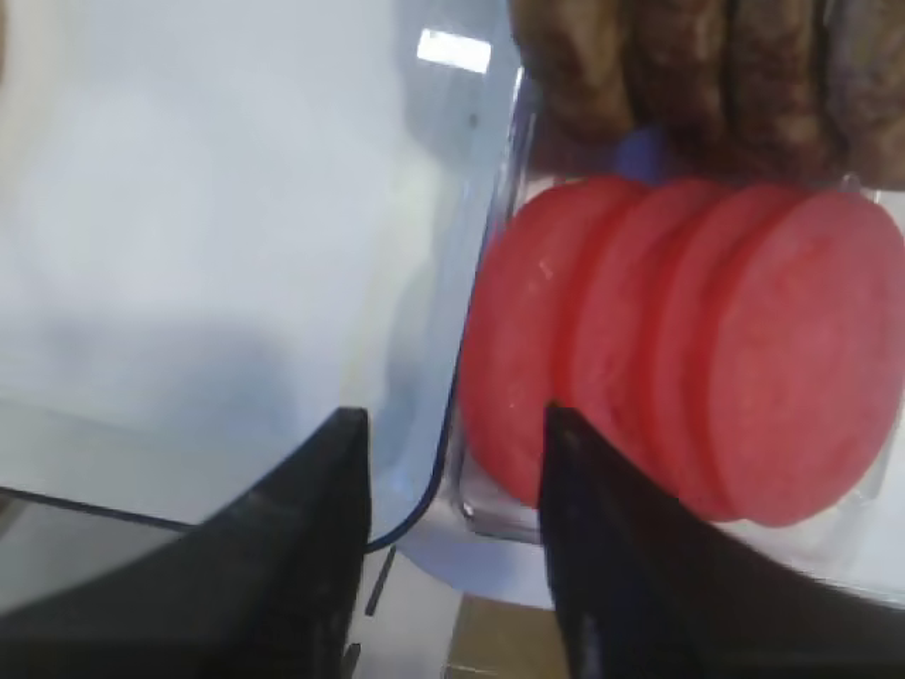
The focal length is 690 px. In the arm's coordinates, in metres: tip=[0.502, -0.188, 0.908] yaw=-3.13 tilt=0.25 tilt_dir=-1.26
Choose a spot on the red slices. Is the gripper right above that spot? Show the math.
Red slices: pixel (679, 355)
Spot straight below the gripper: (461, 421)
Gap right in the picture ≈ 0.047 m
Gap up in the picture ≈ 0.012 m
Picture right, in the arm's axes = (cos(yaw), sin(yaw)) = (cos(-3.13), sin(-3.13)) = (-1.000, -0.012)
Picture up, in the arm's axes = (-sin(yaw), cos(yaw)) = (0.012, -1.000)
Move = gap right × picture right + gap up × picture up = 0.047 × (-1.000, -0.012) + 0.012 × (0.012, -1.000) = (-0.047, -0.013) m
Target = tip + move = (0.502, -0.188) + (-0.047, -0.013) = (0.455, -0.201) m
Distance to move = √((-0.047)² + (-0.013)²) = 0.049 m
Lined up (within 0.02 m)? 0.049 ≥ 0.02, so no
